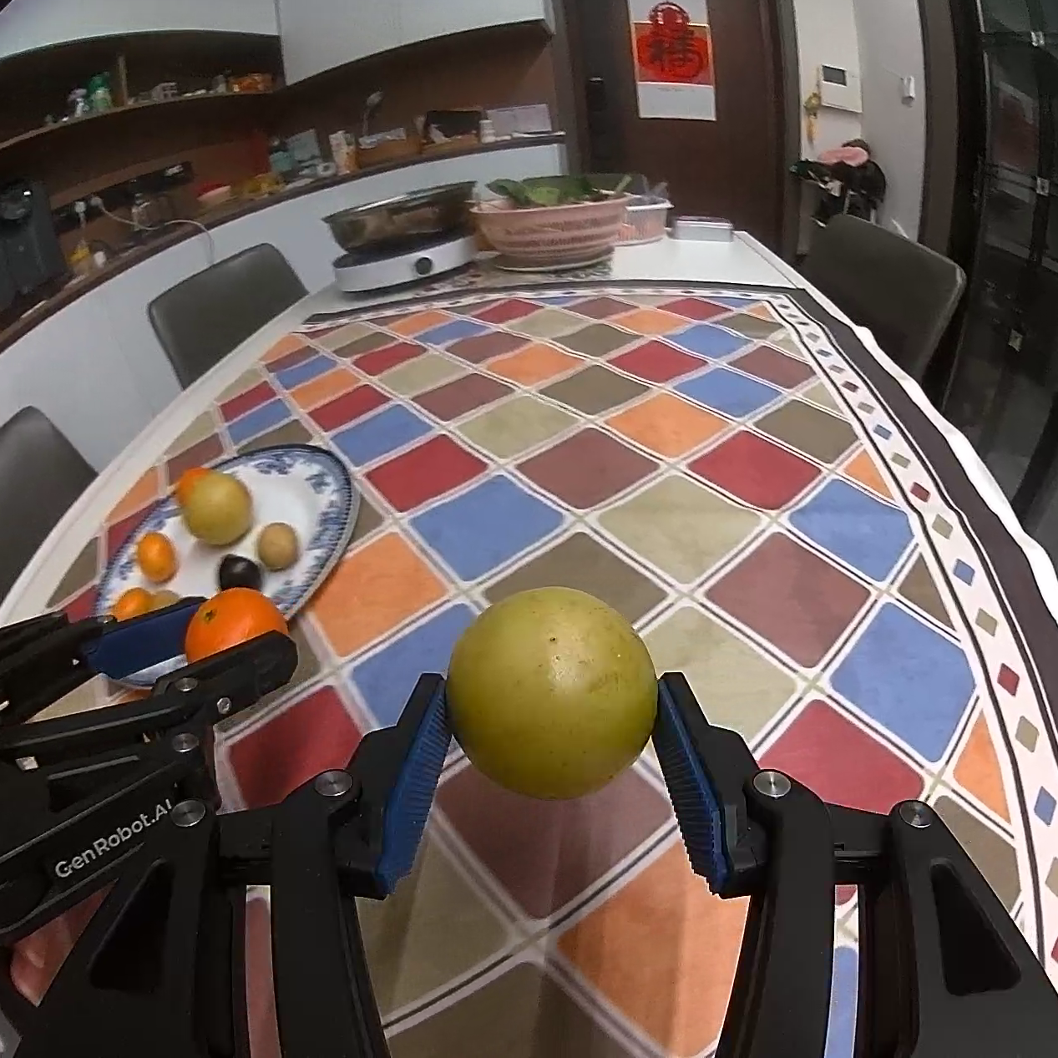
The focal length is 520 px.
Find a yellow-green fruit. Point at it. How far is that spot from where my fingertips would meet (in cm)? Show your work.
Where the fingertips would meet: at (555, 690), depth ≈ 12.9 cm
Yellow-green fruit: at (550, 682), depth ≈ 9.7 cm
Ahead = object depth - fingertip depth = 9.7 - 12.9 = -3.2 cm
Right of the fingertips ≈ -0.1 cm
Down from the fingertips ≈ -1.1 cm
Total distance = sqrt(ahead^2 + right^2 + down^2) = sqrt((-3.2)^2 + (-0.1)^2 + (-1.1)^2) = 3.4 cm
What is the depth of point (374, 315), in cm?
63.0
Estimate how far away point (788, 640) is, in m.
0.21
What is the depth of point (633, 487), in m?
0.30
